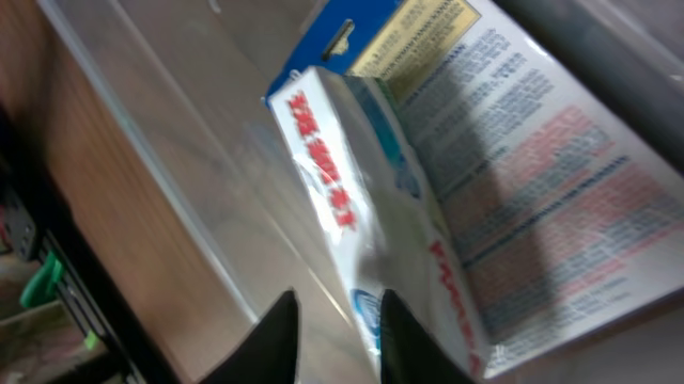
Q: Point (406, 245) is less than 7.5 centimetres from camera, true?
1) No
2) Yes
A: 1
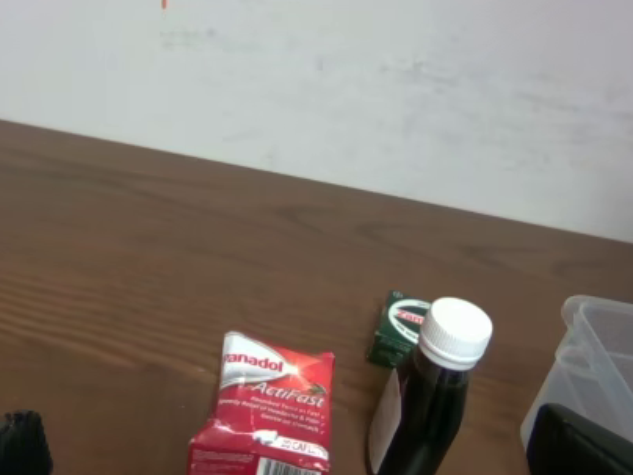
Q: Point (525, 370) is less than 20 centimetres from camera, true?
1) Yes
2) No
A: 2
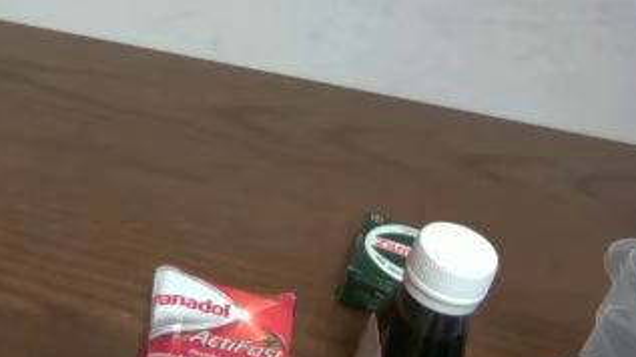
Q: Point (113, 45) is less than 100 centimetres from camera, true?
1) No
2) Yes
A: 2
